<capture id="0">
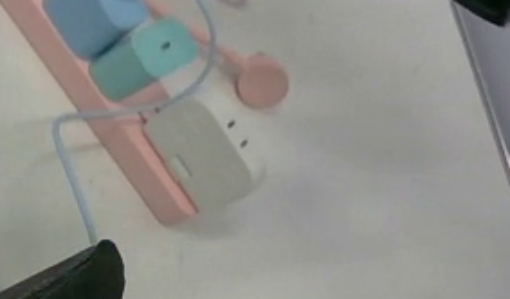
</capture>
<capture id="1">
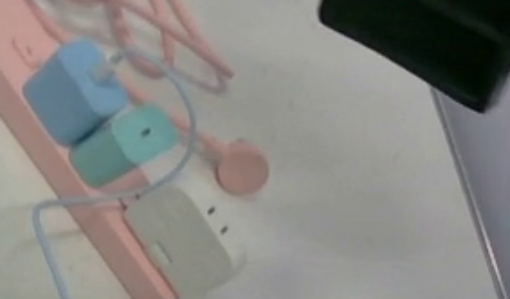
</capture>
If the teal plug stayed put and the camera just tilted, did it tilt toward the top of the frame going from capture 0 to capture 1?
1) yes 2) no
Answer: 1)
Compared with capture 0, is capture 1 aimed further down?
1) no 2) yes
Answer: 1)
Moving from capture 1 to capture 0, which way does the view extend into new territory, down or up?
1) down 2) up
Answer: 1)
